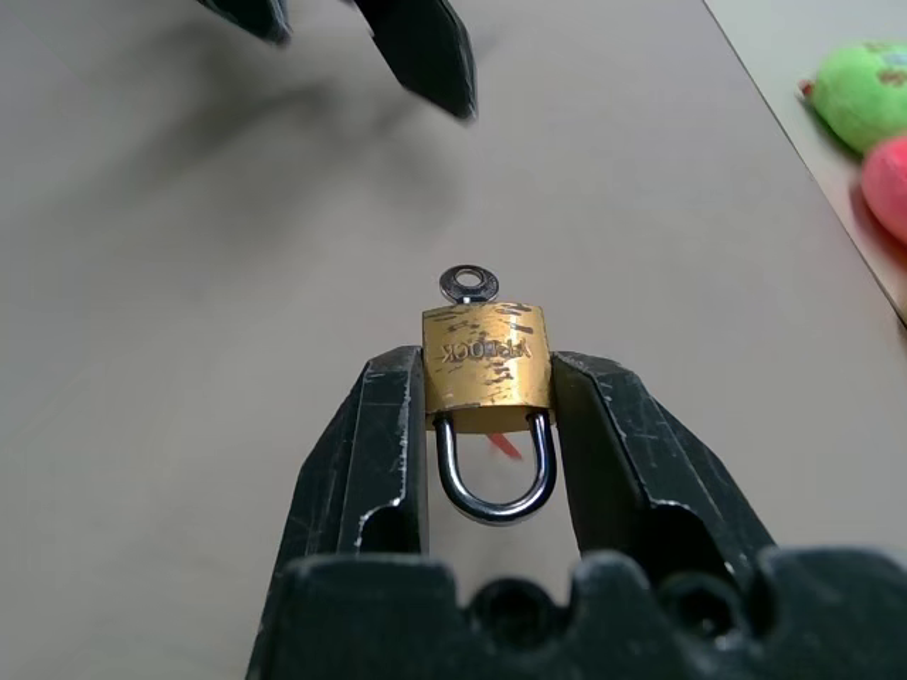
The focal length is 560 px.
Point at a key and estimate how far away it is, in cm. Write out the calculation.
Location: (468, 284)
Edges: (440, 284), (498, 284)
Span in the image = 498 - 440 = 58 px
Physical span ≈ 1.2 cm
Distance = focal length * physical span / span in the image = 560 * 1.2 / 58 = 11.6 cm
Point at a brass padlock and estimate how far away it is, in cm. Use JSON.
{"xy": [485, 373], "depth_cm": 9.7}
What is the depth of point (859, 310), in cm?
24.0
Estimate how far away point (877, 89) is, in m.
0.284
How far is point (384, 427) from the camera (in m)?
0.071
